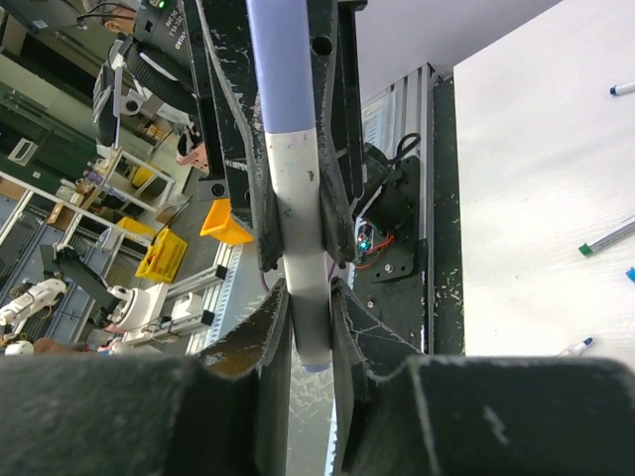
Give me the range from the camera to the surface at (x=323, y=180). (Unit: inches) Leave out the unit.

4

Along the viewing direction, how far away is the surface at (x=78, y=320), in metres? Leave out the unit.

3.23

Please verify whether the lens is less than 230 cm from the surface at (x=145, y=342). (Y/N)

Y

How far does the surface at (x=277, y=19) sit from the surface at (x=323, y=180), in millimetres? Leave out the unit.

41

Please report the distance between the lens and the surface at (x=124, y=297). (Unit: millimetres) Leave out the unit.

994

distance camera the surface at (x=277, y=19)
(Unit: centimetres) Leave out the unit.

9

